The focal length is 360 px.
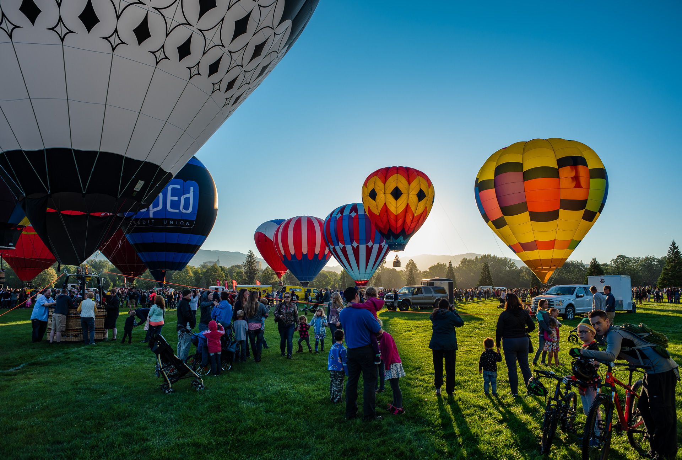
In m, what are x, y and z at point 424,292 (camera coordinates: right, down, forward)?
(5.40, 4.02, 23.31)

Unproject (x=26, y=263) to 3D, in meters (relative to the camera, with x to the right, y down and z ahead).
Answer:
(-24.19, 2.58, 27.61)

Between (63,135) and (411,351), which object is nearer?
(63,135)

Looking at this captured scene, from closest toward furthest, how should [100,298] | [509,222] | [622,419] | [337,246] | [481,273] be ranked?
[622,419], [100,298], [509,222], [337,246], [481,273]

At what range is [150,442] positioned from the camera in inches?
156

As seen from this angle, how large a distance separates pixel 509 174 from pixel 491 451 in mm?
12375

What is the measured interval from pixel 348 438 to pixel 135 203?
6234 mm

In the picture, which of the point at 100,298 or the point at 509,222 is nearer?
the point at 100,298

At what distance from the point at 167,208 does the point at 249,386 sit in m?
13.0

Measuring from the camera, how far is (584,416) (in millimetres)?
4418

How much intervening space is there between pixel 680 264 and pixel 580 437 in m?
61.5

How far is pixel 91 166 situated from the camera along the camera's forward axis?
6473 mm

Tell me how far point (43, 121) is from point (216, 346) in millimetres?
4827

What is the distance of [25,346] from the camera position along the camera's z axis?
9578mm

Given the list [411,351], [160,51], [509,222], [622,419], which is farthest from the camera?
[509,222]

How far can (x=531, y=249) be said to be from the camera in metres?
14.3

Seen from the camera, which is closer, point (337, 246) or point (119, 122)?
point (119, 122)

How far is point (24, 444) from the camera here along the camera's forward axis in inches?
153

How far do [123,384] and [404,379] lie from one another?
16.0 ft

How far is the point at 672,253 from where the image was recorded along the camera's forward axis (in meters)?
50.4

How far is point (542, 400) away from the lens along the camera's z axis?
16.7 feet

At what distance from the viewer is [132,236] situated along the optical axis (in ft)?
56.2

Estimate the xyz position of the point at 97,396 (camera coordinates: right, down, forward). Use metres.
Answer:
(-3.75, 2.57, 5.54)
